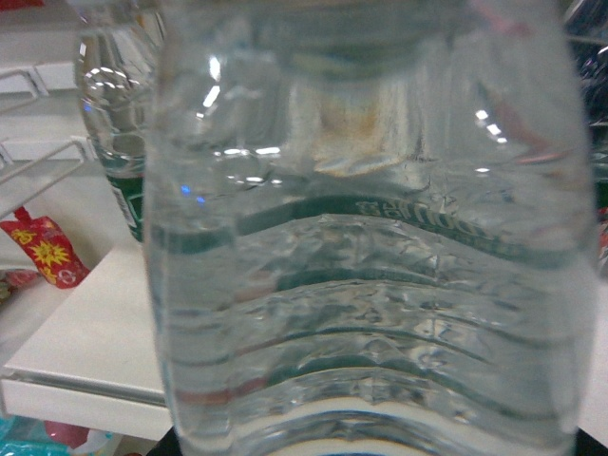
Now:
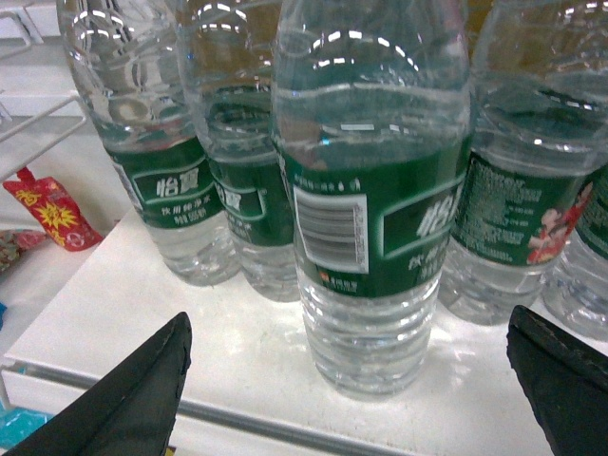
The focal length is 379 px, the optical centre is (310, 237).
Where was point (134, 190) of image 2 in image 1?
[129, 210]
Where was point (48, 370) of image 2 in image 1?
[45, 377]
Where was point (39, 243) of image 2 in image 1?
[31, 281]
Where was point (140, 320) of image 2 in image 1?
[131, 331]
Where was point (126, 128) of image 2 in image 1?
[126, 159]
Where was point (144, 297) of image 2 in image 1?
[135, 311]
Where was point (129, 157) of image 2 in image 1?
[126, 181]
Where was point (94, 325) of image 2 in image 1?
[89, 336]
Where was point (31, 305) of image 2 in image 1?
[20, 341]
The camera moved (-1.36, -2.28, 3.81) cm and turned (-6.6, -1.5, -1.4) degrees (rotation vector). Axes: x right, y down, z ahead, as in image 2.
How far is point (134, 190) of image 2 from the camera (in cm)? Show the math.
Same point in image 1: (129, 210)
Lens distortion: small
With the camera's turn undone = (129, 210) rotated by (6.6, 1.5, 1.4) degrees = (140, 162)
Shift in y = 162 - 190 = -28 px
Pixels from centre = 162 - 237 = -75 px
Depth = (focal length * move down - pixels from centre * move ahead) / shift = (379 * (-2.28) - (-75) * 3.81) / (-28) = (-864.12 - (-285.75)) / (-28) = -578.37 / (-28) = 20.7 cm
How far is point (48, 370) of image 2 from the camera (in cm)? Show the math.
Same point in image 1: (45, 377)
Lens distortion: small
With the camera's turn undone = (45, 377) rotated by (6.6, 1.5, 1.4) degrees = (65, 321)
Shift in y = 321 - 370 = -49 px
Pixels from centre = 321 - 237 = 84 px
Depth = (focal length * move down - pixels from centre * move ahead) / shift = (379 * (-2.28) - 84 * 3.81) / (-49) = (-864.12 - 320.04) / (-49) = -1184.16 / (-49) = 24.2 cm
